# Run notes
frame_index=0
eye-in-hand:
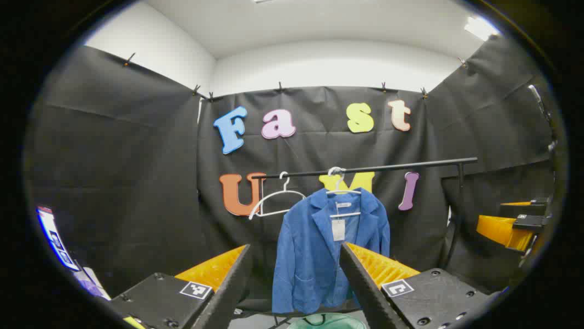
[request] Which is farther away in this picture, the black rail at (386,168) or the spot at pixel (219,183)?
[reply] spot at pixel (219,183)
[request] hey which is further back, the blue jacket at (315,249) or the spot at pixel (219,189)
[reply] spot at pixel (219,189)
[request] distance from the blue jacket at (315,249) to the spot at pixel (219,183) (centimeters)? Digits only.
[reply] 76.1
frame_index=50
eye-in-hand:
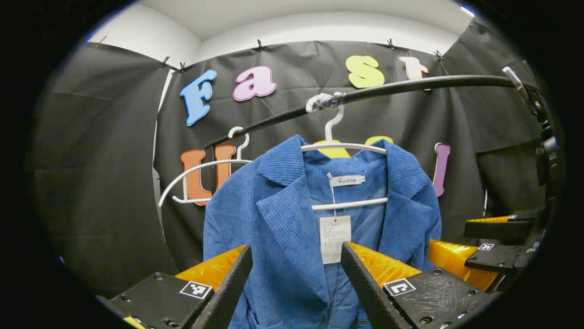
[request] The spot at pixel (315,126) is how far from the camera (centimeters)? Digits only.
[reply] 67.7
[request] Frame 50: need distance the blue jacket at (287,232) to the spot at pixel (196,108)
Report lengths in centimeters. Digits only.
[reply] 82.3
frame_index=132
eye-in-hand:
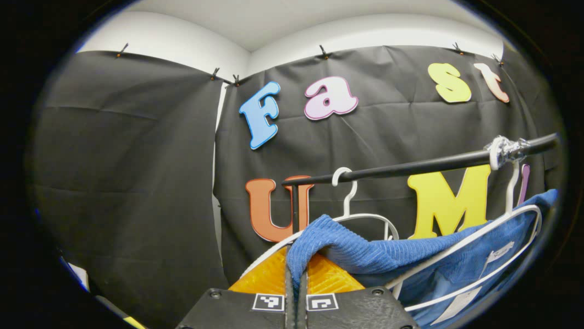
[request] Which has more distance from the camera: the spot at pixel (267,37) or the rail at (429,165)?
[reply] spot at pixel (267,37)
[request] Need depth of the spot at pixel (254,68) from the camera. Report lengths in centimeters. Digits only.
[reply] 148.3
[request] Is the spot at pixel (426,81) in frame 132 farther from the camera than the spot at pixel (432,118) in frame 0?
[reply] no
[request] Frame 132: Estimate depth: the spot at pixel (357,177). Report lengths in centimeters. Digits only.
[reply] 23.3
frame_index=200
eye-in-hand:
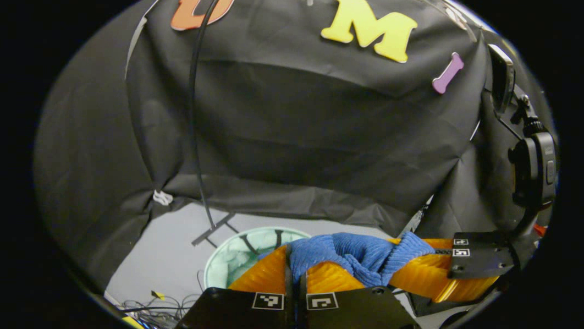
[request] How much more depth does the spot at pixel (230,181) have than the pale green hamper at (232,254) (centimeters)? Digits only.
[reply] 41.6
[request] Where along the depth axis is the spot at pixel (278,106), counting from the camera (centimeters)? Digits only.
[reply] 55.1
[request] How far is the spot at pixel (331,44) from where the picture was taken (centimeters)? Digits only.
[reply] 40.6
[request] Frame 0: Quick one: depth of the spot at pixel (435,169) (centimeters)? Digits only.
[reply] 86.0
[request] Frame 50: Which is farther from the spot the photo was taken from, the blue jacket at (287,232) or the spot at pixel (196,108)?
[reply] spot at pixel (196,108)
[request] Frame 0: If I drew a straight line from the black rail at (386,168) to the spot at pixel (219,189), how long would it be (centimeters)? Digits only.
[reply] 93.1
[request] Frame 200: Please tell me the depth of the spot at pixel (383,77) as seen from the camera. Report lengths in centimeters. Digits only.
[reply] 46.7
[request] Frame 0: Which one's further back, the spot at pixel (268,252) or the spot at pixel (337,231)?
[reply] spot at pixel (268,252)
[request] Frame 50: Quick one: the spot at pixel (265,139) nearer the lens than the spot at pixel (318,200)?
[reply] no
